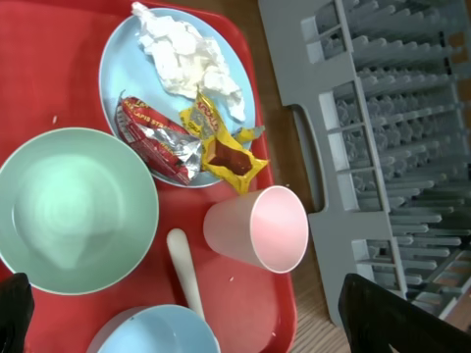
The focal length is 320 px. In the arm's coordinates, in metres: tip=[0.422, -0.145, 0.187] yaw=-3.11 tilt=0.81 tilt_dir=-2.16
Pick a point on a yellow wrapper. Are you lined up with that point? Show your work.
Yellow wrapper: at (229, 161)
Going straight down, the gripper lands at: (62, 251)
Offset right in the image ≈ 0.137 m
Offset up in the image ≈ 0.086 m
Image right, in the arm's axes = (cos(yaw), sin(yaw)) = (cos(-3.11), sin(-3.11)) = (-1.000, -0.032)
Image up, in the arm's axes = (-sin(yaw), cos(yaw)) = (0.032, -1.000)
Move = offset right × image right + offset up × image up = 0.137 × (-1.000, -0.032) + 0.086 × (0.032, -1.000) = (-0.134, -0.090) m
Target = tip + move = (0.422, -0.145) + (-0.134, -0.090) = (0.288, -0.235) m
Length of the move = √((-0.134)² + (-0.090)²) = 0.161 m
Lined up (within 0.02 m)? 0.161 ≥ 0.02, so no
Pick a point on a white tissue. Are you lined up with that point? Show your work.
White tissue: at (191, 67)
Going straight down, the gripper lands at: (62, 251)
Offset right in the image ≈ 0.100 m
Offset up in the image ≈ 0.175 m
Image right, in the arm's axes = (cos(yaw), sin(yaw)) = (cos(-3.11), sin(-3.11)) = (-1.000, -0.032)
Image up, in the arm's axes = (-sin(yaw), cos(yaw)) = (0.032, -1.000)
Move = offset right × image right + offset up × image up = 0.100 × (-1.000, -0.032) + 0.175 × (0.032, -1.000) = (-0.094, -0.178) m
Target = tip + move = (0.422, -0.145) + (-0.094, -0.178) = (0.328, -0.323) m
Length of the move = √((-0.094)² + (-0.178)²) = 0.201 m
Lined up (within 0.02 m)? 0.201 ≥ 0.02, so no
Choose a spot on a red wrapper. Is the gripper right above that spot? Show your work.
Red wrapper: at (156, 137)
Going straight down, the gripper lands at: (62, 251)
Offset right in the image ≈ 0.058 m
Offset up in the image ≈ 0.094 m
Image right, in the arm's axes = (cos(yaw), sin(yaw)) = (cos(-3.11), sin(-3.11)) = (-1.000, -0.032)
Image up, in the arm's axes = (-sin(yaw), cos(yaw)) = (0.032, -1.000)
Move = offset right × image right + offset up × image up = 0.058 × (-1.000, -0.032) + 0.094 × (0.032, -1.000) = (-0.055, -0.096) m
Target = tip + move = (0.422, -0.145) + (-0.055, -0.096) = (0.367, -0.241) m
Length of the move = √((-0.055)² + (-0.096)²) = 0.111 m
Lined up (within 0.02 m)? 0.111 ≥ 0.02, so no
